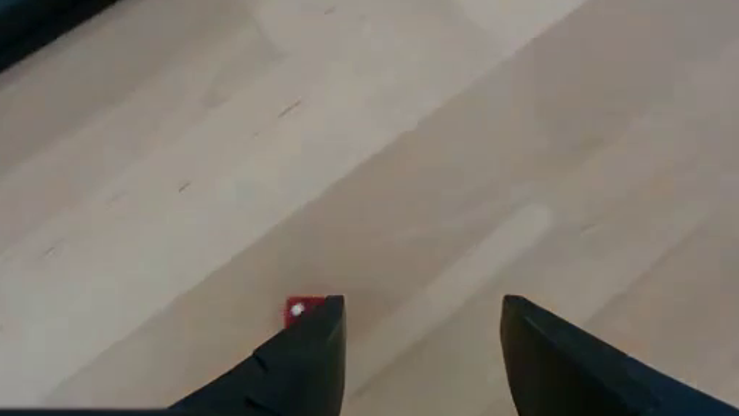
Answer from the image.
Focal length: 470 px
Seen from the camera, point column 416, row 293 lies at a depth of 16 cm.
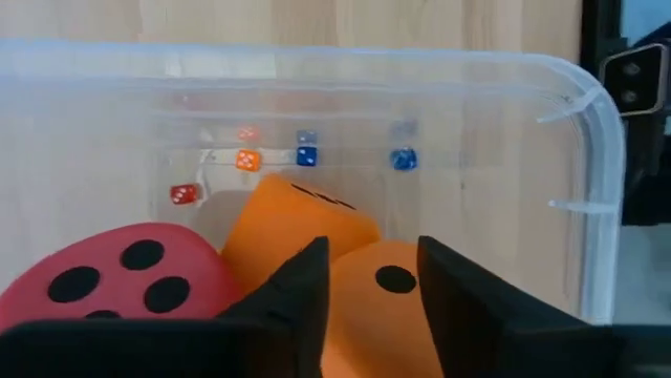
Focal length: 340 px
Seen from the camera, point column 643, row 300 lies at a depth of 30 cm.
